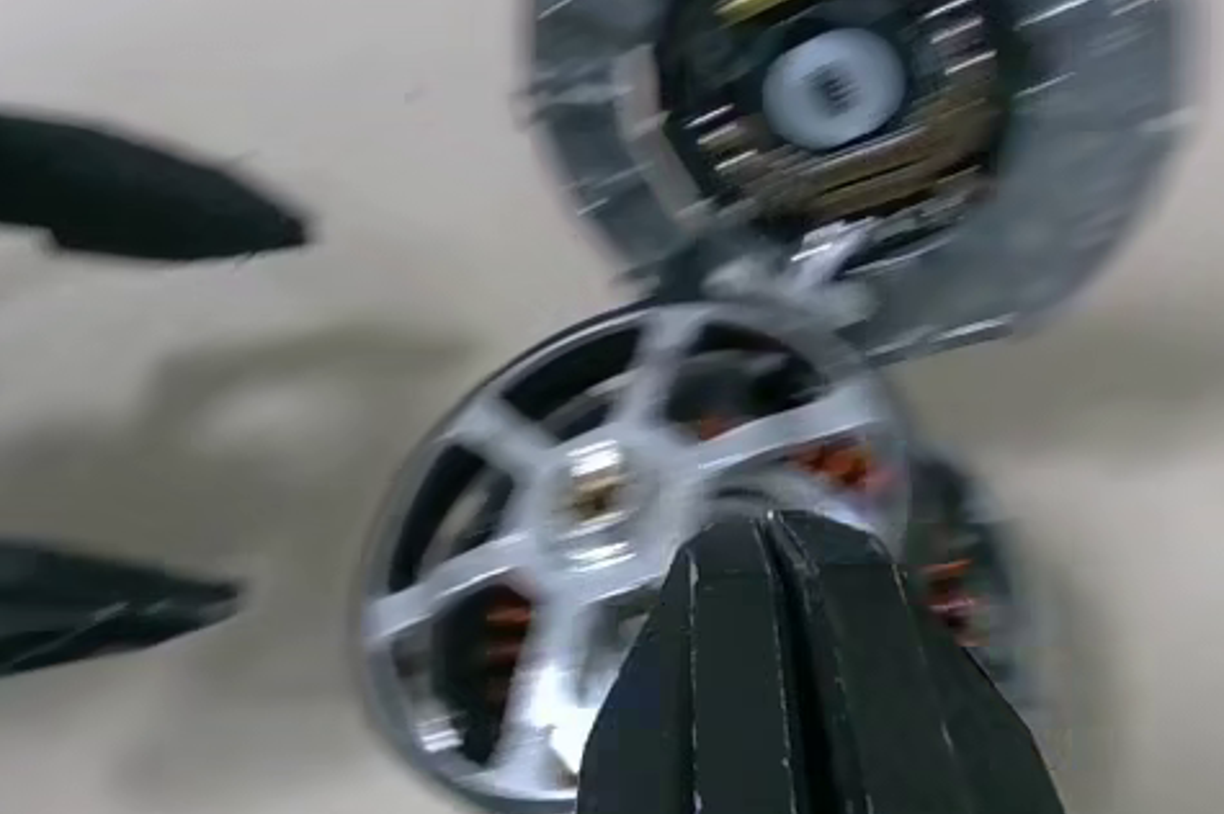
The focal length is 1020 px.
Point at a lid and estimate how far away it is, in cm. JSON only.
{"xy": [856, 68], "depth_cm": 14.1}
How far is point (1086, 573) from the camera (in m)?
0.172
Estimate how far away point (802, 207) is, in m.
0.156
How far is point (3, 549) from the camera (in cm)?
14.3
